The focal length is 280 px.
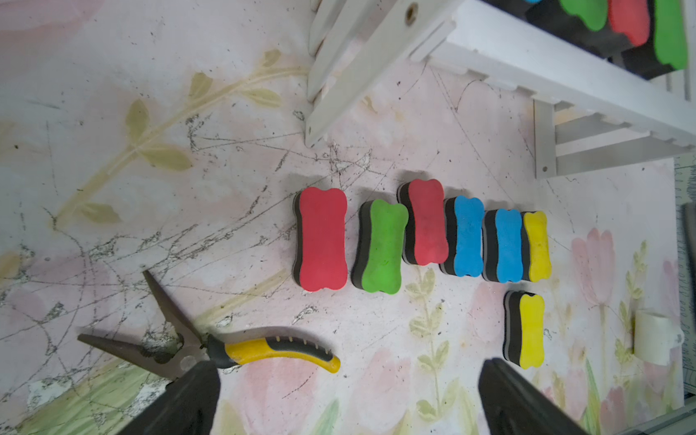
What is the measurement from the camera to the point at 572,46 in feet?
0.426

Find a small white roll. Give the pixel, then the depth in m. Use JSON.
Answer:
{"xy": [655, 337], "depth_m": 0.380}

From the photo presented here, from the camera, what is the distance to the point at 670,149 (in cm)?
23.3

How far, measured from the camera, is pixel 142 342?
17.6 centimetres

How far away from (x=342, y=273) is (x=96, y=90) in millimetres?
193

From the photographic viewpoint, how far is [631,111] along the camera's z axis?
151mm

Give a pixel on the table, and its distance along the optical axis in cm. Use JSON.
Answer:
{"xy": [434, 332], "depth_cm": 26.7}

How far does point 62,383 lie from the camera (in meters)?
0.161

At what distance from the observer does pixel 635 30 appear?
5.36 inches

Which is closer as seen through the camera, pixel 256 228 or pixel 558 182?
pixel 256 228

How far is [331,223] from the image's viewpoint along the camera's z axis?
0.210 metres

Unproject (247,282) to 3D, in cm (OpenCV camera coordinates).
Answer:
(-7.3, 4.4, 20.3)

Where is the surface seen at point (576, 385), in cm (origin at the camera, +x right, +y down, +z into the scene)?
(28.9, 19.9, 34.9)

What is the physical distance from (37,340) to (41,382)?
0.022 meters

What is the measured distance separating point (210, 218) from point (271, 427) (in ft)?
0.490

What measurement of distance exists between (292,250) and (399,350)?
0.129 metres

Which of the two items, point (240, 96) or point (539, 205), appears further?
point (539, 205)

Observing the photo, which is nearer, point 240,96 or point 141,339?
point 141,339

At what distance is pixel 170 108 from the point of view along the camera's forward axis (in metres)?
0.189
